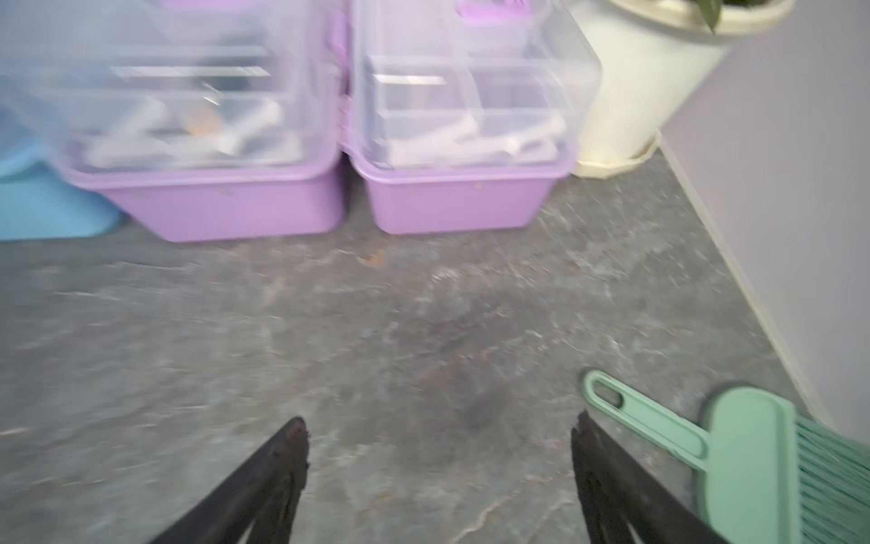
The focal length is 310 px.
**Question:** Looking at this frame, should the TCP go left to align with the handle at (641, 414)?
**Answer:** No

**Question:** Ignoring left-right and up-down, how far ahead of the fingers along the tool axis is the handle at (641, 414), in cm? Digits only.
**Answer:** 8.3

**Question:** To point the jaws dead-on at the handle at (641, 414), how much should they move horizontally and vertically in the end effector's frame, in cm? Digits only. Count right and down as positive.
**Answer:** [14.0, 9.1]

